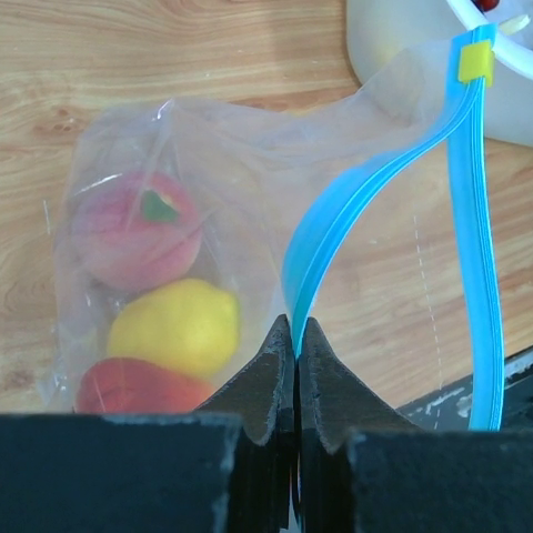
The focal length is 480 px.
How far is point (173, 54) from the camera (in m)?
0.35
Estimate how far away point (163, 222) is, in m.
0.31
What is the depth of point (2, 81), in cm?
30.9
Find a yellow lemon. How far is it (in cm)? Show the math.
Position in the image: (177, 328)
Opposite edges: (122, 310), (239, 337)
Size in the image = √((239 - 122)² + (337 - 310)²) = 120 px
True size ≈ 7.2 cm
Depth = focal length · true size / size in the image = 480 · 7.2 / 120 = 28.8 cm
